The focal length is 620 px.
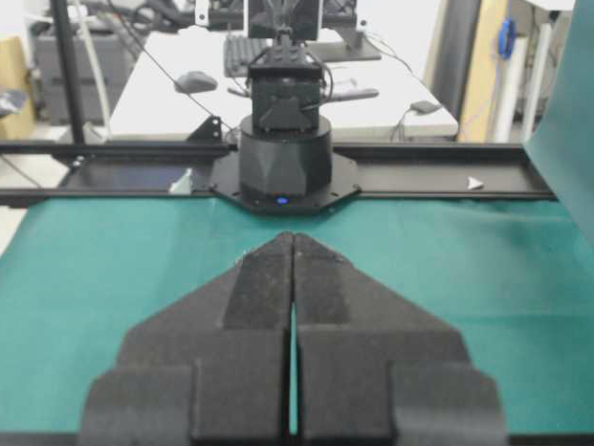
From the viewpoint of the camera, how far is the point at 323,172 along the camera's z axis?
80.3 centimetres

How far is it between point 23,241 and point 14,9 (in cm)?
294.1

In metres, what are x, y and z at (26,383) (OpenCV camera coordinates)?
(-0.226, 0.134, 0.515)

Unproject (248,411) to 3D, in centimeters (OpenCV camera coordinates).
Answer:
(-0.6, 2.4, 8.0)

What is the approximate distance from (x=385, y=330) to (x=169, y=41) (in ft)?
5.08

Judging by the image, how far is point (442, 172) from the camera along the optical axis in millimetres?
911

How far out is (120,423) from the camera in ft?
0.26

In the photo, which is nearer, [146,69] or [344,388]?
[344,388]

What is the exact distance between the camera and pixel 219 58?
1.41 m

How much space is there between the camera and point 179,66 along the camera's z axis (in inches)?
53.05

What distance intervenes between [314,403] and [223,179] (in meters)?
0.76

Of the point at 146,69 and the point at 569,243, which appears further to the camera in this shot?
the point at 146,69

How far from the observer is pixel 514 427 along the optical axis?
1.619 ft

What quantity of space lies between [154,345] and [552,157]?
0.73 m

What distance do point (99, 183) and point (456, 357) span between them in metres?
0.82

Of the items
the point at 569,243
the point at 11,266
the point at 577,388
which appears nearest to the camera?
the point at 577,388

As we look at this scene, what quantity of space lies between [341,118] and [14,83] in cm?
253.3

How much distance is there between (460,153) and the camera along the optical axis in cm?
96.4

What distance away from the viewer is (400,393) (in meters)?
0.08

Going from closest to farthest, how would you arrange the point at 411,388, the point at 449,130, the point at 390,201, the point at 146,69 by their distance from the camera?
1. the point at 411,388
2. the point at 390,201
3. the point at 449,130
4. the point at 146,69

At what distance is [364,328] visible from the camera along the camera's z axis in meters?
0.10

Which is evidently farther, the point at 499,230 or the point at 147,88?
the point at 147,88

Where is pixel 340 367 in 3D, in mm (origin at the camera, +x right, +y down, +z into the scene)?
(6, 20, 86)
